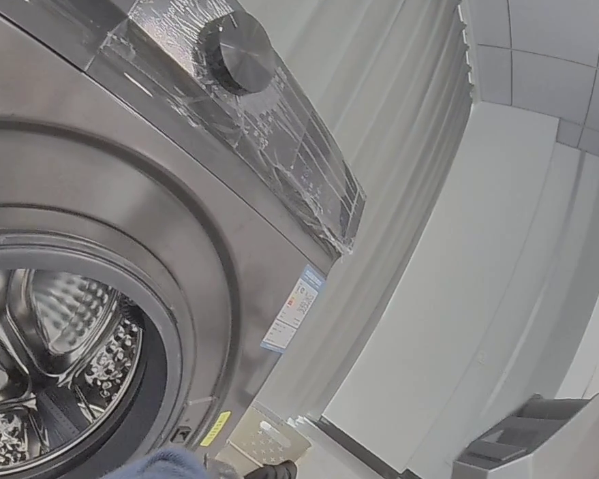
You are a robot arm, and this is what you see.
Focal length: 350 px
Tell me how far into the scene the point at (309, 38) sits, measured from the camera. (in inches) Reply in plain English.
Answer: About 42.7 inches from the camera.
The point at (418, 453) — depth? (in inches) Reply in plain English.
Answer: 87.5 inches.
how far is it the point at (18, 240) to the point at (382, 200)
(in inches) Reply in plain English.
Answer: 73.5 inches
